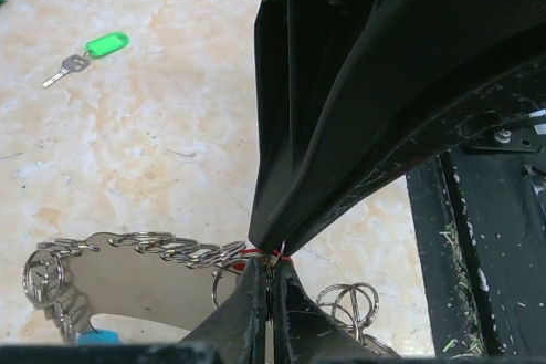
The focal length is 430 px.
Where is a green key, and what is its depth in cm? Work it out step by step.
Pixel: (113, 42)
Opposite edges: (87, 53), (126, 36)
Size in the image = √((126 - 87)² + (53 - 36)²) = 43 px
Real size ≈ 4.6 cm
Distance = focal length · real size / size in the image = 430 · 4.6 / 43 = 46.0 cm
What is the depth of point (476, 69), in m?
0.080
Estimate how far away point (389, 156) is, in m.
0.108
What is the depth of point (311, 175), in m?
0.114
